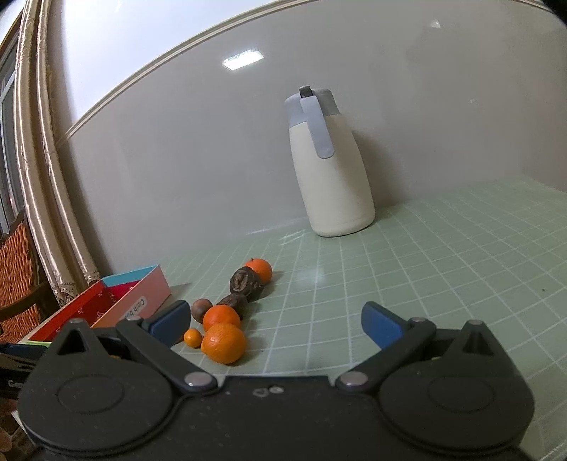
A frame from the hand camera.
Is the distance from the camera to point [148, 143] greater than the distance to point [140, 343]? Answer: Yes
What's the as-the-crow-flies distance from point [311, 310] to point [148, 143] in millimeters? Answer: ~606 mm
Estimate how far from the lens point [311, 310] is. (in millimeters) Answer: ~271 mm
Does the camera see point [443, 207] at a greater distance than point [117, 215]? Answer: No
Work out which of point [427, 54] and point [280, 375] is closer to the camera. Answer: Point [280, 375]
distance point [443, 207] and point [280, 375]
(in millimeters) Answer: ~416 mm
How far are point [140, 343] and point [117, 215] from each other in millimeters? Answer: ~792 mm
